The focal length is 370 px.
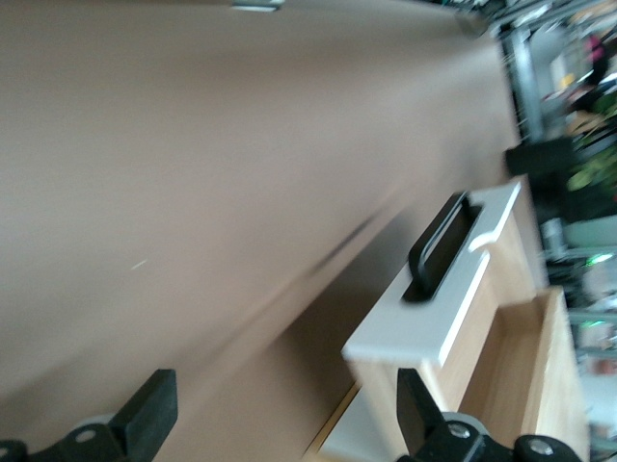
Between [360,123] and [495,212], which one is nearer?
[495,212]

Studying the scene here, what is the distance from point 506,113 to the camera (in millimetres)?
1255

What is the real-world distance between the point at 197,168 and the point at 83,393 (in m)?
0.196

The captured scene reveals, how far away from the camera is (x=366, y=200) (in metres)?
0.539

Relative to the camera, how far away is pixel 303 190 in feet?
1.446

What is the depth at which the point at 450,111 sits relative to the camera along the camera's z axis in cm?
83.8

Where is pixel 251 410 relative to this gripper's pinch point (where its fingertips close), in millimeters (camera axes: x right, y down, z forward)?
(-47, 106, 192)

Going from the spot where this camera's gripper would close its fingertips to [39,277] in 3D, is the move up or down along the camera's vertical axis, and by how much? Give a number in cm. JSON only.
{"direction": "up", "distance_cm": 3.4}

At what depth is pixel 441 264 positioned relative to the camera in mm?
338

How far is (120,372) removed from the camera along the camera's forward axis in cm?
27.3

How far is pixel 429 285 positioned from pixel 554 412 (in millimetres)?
241

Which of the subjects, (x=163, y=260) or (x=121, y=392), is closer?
(x=121, y=392)

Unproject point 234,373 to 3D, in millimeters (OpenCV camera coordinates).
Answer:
(-71, 129, 347)

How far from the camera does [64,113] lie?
0.262m

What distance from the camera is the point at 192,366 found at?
316 millimetres

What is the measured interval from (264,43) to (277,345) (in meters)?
0.329

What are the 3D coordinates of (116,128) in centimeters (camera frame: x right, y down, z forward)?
(-15.1, -8.3, 28.8)

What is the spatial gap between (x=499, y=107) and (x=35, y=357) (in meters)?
1.330

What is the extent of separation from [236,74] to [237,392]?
313 mm

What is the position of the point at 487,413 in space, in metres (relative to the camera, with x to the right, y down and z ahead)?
(0.191, 0.194, 0.402)

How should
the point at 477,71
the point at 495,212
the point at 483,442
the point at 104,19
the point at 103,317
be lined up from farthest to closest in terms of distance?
the point at 477,71 → the point at 495,212 → the point at 104,19 → the point at 103,317 → the point at 483,442

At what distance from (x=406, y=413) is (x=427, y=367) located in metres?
0.128

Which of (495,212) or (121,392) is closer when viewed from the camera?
(121,392)

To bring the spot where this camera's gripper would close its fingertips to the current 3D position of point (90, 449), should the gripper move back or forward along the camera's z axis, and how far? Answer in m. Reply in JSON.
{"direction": "back", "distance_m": 0.067}

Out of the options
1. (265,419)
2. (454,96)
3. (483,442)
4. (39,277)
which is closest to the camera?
(483,442)

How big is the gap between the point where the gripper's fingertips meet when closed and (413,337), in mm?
134

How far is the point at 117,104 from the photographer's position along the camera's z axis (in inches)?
11.41
